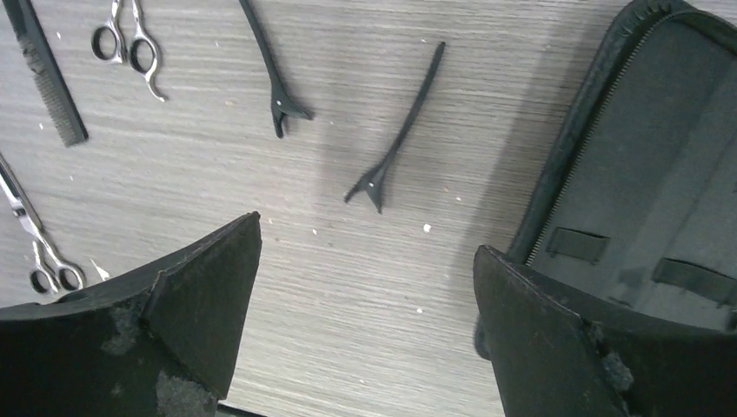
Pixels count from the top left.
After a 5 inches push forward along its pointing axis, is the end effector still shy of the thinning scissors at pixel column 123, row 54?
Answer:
yes
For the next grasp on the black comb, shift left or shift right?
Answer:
left
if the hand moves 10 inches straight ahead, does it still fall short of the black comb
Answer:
no
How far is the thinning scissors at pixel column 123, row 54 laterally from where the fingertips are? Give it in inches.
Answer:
left by 6.9 inches
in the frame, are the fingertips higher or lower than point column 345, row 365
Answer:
higher
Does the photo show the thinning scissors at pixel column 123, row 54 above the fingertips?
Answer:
yes
